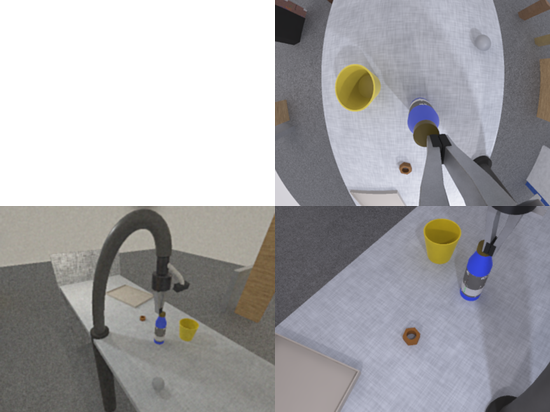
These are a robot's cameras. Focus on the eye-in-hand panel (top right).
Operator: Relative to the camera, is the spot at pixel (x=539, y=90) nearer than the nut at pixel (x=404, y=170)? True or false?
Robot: false
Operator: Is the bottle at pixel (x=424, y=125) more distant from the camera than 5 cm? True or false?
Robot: true
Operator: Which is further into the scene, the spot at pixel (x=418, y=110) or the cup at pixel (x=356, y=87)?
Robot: My answer is the cup at pixel (x=356, y=87).
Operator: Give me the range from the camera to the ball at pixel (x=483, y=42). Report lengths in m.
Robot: 0.211 m from the camera.
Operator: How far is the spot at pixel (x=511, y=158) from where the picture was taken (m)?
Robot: 1.060 m or so.
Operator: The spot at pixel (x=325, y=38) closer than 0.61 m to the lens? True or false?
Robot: true
